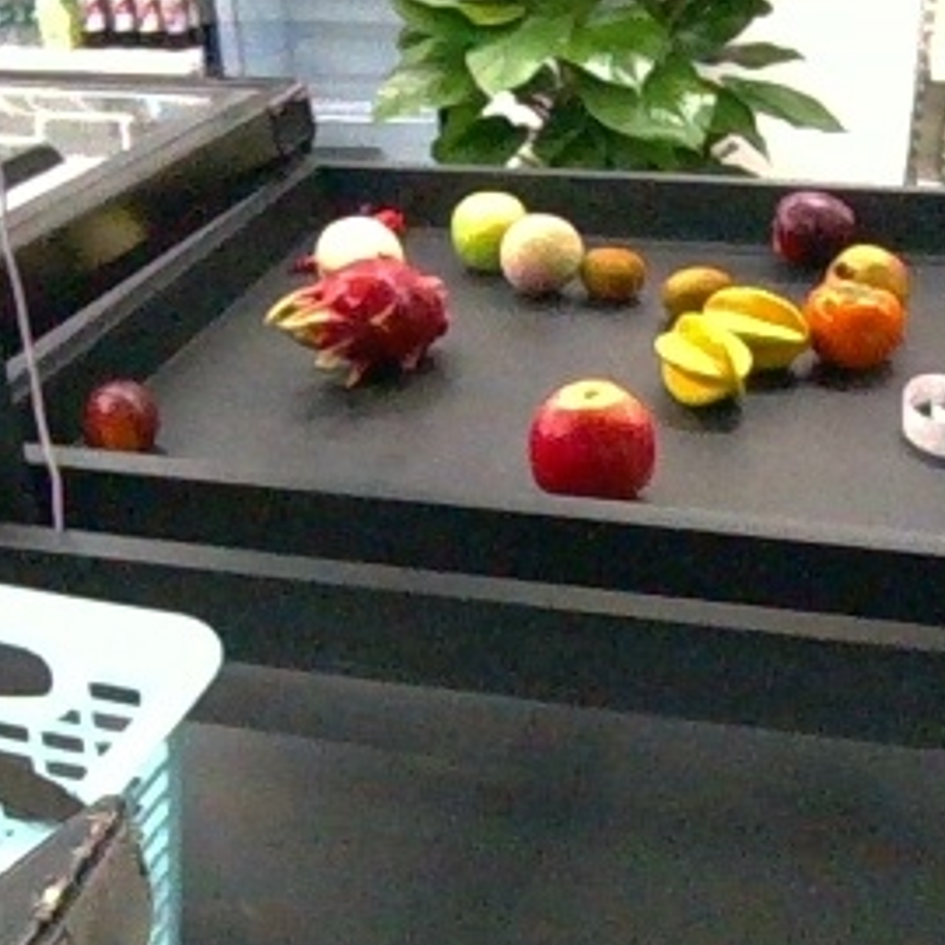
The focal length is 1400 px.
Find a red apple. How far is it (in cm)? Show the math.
Position in the image: (593, 446)
Opposite edges: (530, 439), (656, 439)
Apparent span = 656 − 530 = 126 px
True span ≈ 9.2 cm
Distance from the camera = focal length × true span / apparent span = 1400 × 9.2 / 126 = 102.2 cm
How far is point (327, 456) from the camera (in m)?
1.107
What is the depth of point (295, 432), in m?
1.148
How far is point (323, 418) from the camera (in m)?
1.174
